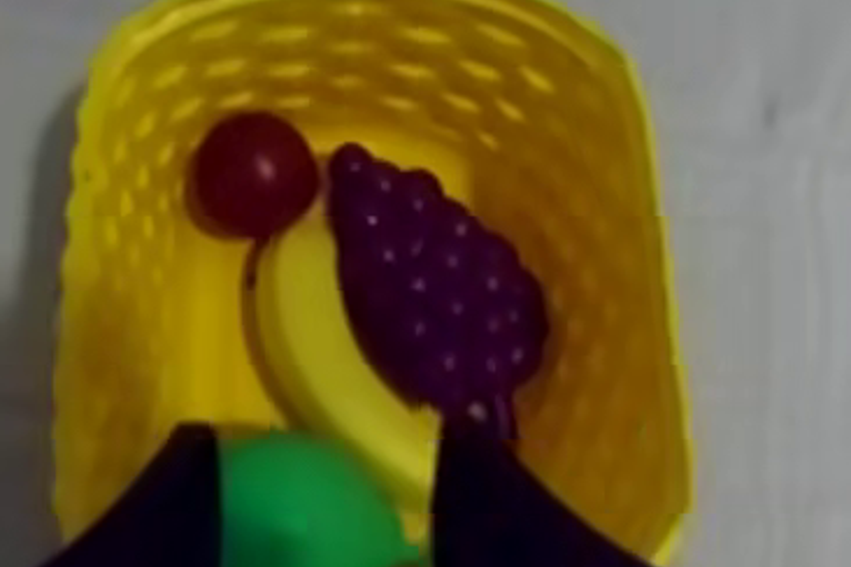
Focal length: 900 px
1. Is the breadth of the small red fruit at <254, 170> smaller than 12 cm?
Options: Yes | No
Yes
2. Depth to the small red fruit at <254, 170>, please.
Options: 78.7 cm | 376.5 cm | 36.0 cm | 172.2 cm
36.0 cm
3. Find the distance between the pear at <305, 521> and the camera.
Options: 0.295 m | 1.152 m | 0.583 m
0.295 m
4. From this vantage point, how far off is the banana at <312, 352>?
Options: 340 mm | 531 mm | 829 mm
340 mm
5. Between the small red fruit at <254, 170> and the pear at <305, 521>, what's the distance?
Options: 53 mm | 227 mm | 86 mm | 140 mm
140 mm
